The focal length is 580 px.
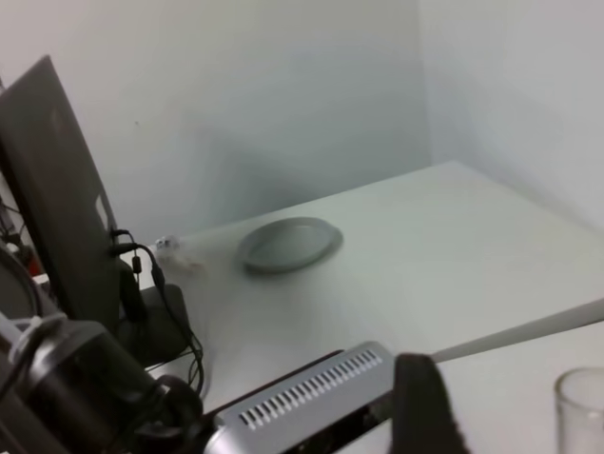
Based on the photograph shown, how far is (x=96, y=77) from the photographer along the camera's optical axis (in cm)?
95.5

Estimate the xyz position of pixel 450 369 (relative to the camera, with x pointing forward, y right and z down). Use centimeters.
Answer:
(59.6, 15.2, 14.7)

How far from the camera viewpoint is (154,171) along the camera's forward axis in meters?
1.045

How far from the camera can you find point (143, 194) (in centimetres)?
106.0

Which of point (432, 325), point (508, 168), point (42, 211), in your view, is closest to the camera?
point (42, 211)

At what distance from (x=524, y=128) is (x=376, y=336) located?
402 mm

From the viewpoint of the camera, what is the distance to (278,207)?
1.137 meters

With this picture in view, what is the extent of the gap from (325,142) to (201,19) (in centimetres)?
31.0

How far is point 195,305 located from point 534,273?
439mm

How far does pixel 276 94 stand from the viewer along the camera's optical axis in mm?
1037

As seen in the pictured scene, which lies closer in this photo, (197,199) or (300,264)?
(300,264)

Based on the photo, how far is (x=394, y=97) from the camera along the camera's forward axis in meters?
1.094

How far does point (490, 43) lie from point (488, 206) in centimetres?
23.7

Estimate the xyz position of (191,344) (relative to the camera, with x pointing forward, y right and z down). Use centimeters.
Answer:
(69.0, -13.3, 14.1)

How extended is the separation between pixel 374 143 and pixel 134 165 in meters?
0.450

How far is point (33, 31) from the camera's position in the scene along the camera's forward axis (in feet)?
2.972

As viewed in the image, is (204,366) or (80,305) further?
(204,366)

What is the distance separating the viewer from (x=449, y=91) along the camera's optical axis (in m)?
1.022

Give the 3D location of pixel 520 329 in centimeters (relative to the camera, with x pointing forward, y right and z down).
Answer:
(62.9, 23.5, 11.1)

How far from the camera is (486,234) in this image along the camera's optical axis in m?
0.804

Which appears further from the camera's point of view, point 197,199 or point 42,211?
point 197,199

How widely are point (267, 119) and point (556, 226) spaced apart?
0.520 m

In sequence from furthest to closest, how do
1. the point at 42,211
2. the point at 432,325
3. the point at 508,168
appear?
the point at 508,168, the point at 432,325, the point at 42,211
